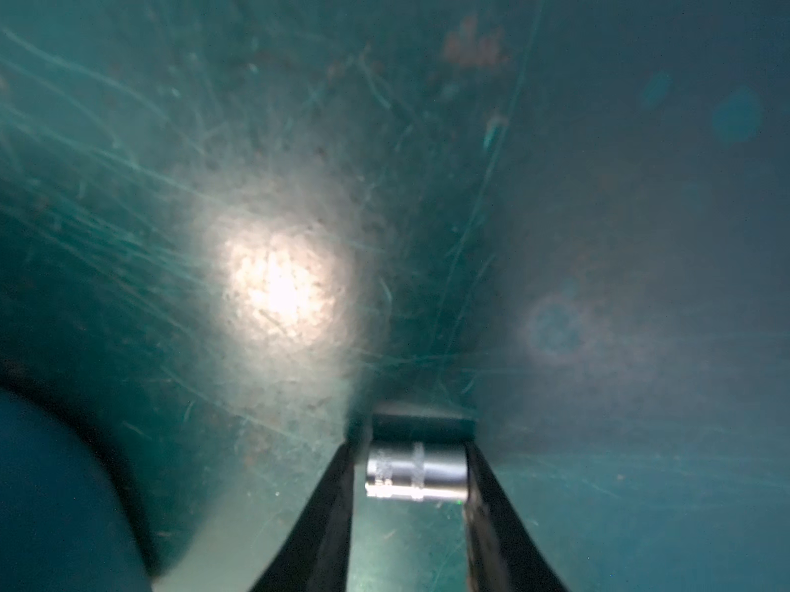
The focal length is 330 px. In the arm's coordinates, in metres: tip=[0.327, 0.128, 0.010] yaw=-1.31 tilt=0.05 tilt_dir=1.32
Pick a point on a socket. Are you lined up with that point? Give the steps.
Socket: at (415, 470)
Where the gripper would land: (411, 479)
Error right in the image ≈ 0.001 m
Error up in the image ≈ 0.011 m
Image right, in the arm's axes = (cos(yaw), sin(yaw)) = (cos(-1.31), sin(-1.31)) = (0.258, -0.966)
Image up, in the arm's axes = (-sin(yaw), cos(yaw)) = (0.966, 0.258)
Move = error right * image right + error up * image up = 0.001 * (0.258, -0.966) + 0.011 * (0.966, 0.258) = (0.011, 0.002) m
New position = tip + move = (0.327, 0.128) + (0.011, 0.002) = (0.338, 0.130) m
Length of the move = sqrt(0.011^2 + 0.002^2) = 0.011 m
Lined up (within 0.02 m)? 0.011 < 0.02, so yes
